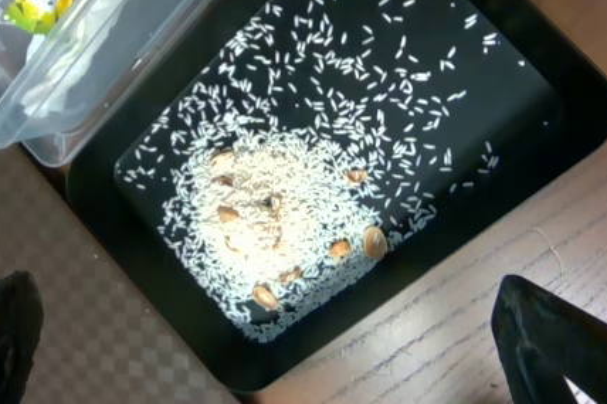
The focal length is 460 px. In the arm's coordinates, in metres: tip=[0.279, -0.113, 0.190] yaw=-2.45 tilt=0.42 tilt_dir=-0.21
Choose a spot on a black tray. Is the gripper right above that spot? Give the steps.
Black tray: pixel (543, 148)
Spot straight below the gripper: (348, 171)
Gap right in the image ≈ 0.106 m
Gap up in the image ≈ 0.018 m
Image right, in the arm's axes = (cos(yaw), sin(yaw)) = (cos(-2.45), sin(-2.45)) = (-0.770, -0.638)
Image up, in the arm's axes = (-sin(yaw), cos(yaw)) = (0.638, -0.770)
Move = gap right × image right + gap up × image up = 0.106 × (-0.770, -0.638) + 0.018 × (0.638, -0.770) = (-0.070, -0.081) m
New position = tip + move = (0.279, -0.113) + (-0.070, -0.081) = (0.209, -0.194) m
Distance to move = √((-0.070)² + (-0.081)²) = 0.107 m
Lined up (within 0.02 m)? 0.107 ≥ 0.02, so no
